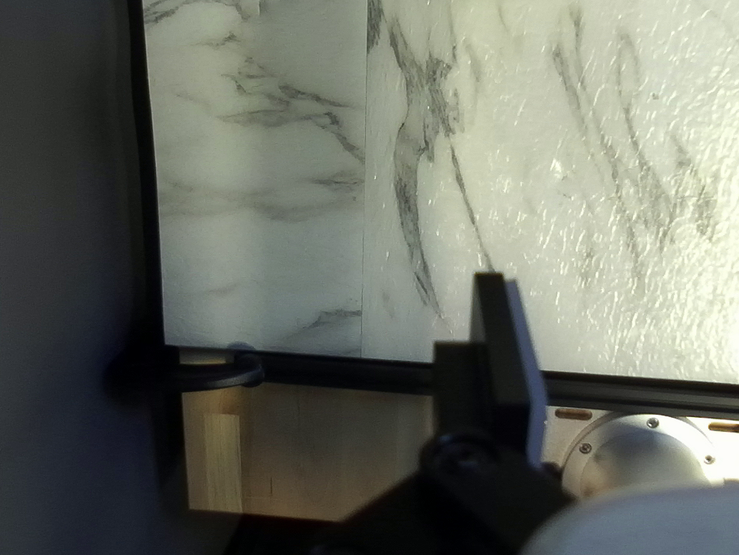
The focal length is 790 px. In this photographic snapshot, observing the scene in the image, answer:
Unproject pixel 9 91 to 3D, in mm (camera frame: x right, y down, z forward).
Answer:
(-203, -105, 465)

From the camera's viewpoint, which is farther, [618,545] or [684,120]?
[684,120]

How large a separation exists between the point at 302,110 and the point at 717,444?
40.7 cm

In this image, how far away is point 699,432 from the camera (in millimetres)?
605

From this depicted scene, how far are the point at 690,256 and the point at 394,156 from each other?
225 millimetres

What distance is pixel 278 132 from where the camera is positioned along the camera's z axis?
0.58 m

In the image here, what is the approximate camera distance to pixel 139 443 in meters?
0.68

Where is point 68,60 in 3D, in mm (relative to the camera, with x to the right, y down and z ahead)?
(-190, -137, 521)

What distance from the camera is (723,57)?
0.52 meters

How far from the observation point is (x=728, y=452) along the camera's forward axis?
0.61 metres

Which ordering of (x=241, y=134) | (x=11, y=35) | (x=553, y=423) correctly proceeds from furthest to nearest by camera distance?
(x=553, y=423) > (x=241, y=134) > (x=11, y=35)

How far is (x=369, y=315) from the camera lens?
0.61 m

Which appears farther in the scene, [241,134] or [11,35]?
[241,134]

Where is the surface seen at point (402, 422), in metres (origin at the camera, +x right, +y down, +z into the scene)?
(0.027, 0.118, 0.644)

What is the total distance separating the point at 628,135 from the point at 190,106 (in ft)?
1.01

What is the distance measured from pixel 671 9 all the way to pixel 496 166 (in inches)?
5.95

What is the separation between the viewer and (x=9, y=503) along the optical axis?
0.50 metres

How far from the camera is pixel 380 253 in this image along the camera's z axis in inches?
23.49

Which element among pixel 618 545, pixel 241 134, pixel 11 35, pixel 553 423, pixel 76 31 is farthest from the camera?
pixel 553 423

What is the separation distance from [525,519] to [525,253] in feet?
1.65

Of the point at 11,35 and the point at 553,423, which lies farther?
the point at 553,423

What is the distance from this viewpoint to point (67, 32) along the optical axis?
518 millimetres

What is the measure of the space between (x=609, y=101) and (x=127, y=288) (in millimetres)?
389
